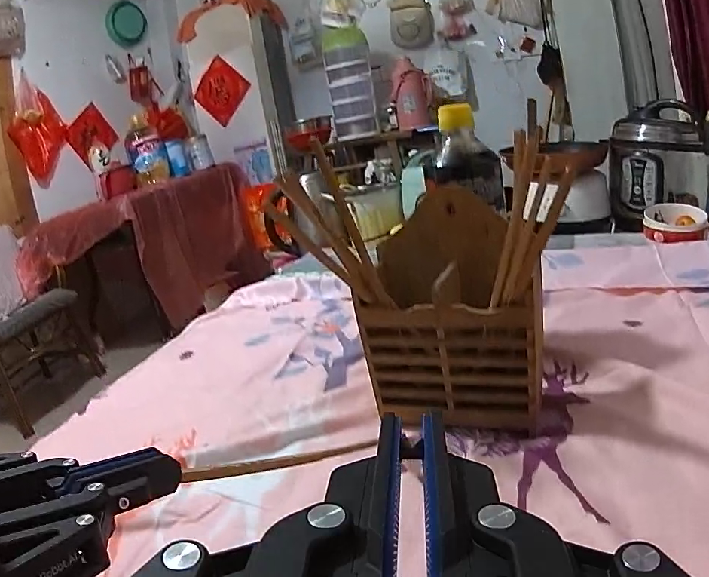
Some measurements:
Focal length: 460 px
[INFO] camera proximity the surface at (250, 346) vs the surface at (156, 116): surface at (250, 346)
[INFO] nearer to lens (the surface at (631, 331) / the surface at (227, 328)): surface at (631, 331)
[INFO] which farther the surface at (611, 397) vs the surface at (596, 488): surface at (611, 397)
